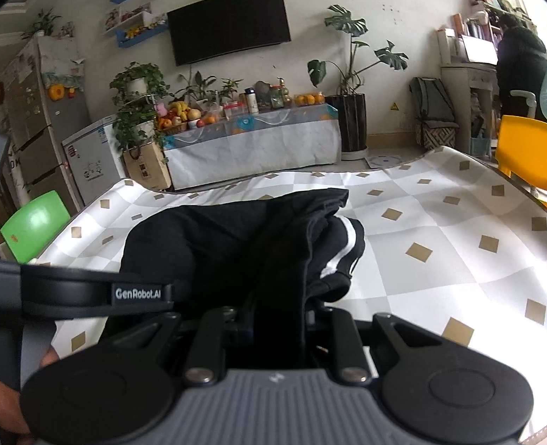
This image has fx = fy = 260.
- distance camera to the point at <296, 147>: 170.8cm
